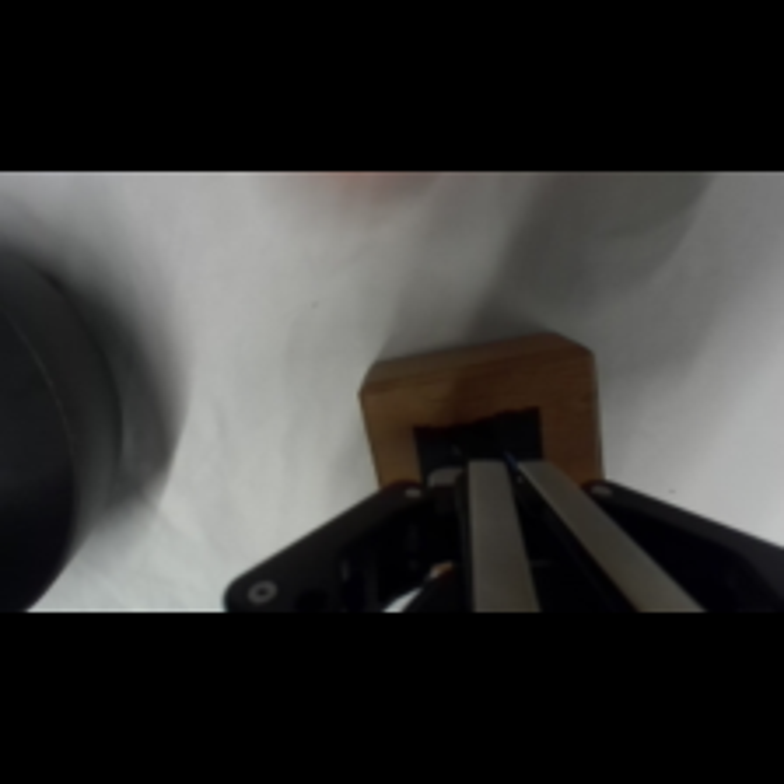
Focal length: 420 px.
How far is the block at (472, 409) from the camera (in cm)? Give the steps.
Physical span ≈ 7.9 cm
Endpoints: (362, 411), (596, 407)
Span in pixels = √((596 − 362)² + (411 − 407)²) = 234 px
Depth = focal length × physical span / span in pixels = 420 × 7.9 / 234 = 14.2 cm
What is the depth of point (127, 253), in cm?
17.8
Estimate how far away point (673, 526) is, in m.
0.093
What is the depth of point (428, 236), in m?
0.171
